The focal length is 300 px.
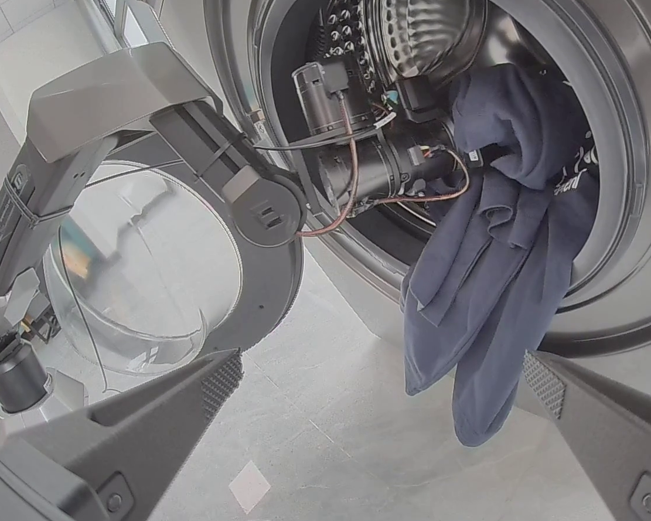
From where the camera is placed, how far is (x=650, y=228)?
0.103 meters

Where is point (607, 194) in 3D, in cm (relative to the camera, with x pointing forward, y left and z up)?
(10.9, -13.8, 2.7)

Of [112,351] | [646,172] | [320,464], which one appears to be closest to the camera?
[646,172]

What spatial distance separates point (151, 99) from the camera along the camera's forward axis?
184 mm

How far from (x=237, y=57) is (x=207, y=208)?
0.598 ft

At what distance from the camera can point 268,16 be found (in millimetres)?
177

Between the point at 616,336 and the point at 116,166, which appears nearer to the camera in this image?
the point at 616,336

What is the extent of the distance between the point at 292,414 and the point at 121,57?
70.2cm

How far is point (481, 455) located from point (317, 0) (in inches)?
24.47

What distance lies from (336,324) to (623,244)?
713 mm

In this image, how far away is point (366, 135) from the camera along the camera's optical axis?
0.200m

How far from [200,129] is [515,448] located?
1.924ft

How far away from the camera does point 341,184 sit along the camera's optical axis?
220 millimetres

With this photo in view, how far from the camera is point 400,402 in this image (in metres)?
0.566

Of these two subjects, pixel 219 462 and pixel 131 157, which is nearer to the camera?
pixel 131 157

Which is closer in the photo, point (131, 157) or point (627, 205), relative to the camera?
point (627, 205)

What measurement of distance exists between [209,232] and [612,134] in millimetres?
392

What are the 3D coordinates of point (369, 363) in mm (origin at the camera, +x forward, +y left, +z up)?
(667, -92, -228)

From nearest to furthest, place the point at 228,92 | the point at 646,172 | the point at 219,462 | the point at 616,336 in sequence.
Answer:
the point at 646,172
the point at 616,336
the point at 228,92
the point at 219,462

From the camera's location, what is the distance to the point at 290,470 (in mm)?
577

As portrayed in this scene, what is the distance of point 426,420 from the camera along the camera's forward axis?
51.4 centimetres

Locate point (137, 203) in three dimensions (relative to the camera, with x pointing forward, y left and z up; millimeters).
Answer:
(328, 221, 58)

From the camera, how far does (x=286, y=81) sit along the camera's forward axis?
259mm
